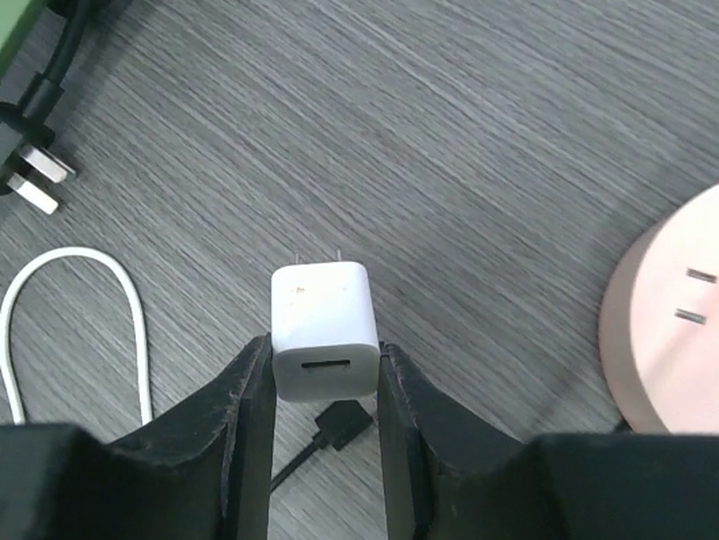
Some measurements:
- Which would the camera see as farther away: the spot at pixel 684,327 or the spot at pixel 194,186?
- the spot at pixel 194,186
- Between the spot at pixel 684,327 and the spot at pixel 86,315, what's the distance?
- 8.4 in
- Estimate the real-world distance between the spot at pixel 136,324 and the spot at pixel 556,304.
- 6.3 in
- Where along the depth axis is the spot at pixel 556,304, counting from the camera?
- 7.5 in
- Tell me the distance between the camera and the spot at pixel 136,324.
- 8.1 in
